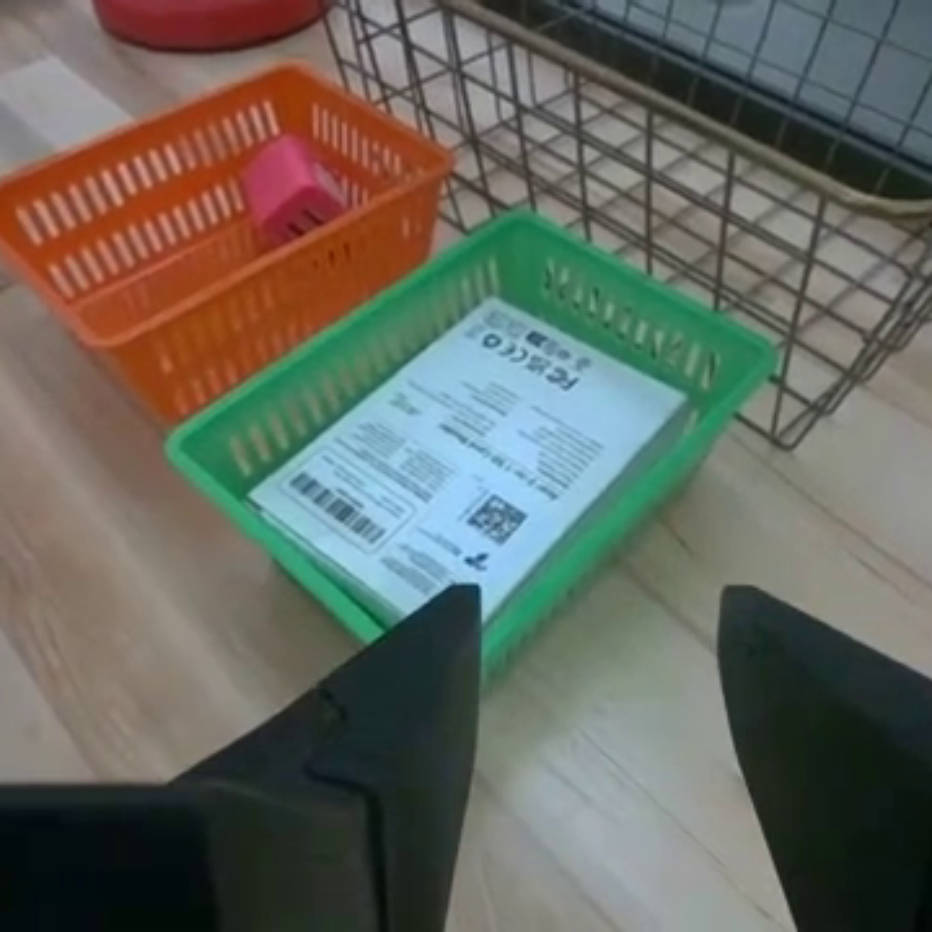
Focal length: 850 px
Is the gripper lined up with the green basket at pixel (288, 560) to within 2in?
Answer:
no
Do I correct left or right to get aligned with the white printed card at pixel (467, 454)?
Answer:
left
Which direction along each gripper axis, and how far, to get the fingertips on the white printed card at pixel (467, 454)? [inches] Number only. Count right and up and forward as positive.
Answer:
[-1.1, -1.2, 5.9]
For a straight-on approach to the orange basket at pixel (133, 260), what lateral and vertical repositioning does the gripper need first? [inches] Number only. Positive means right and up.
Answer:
[-7.1, 0.6]
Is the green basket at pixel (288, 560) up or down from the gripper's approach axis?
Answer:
down
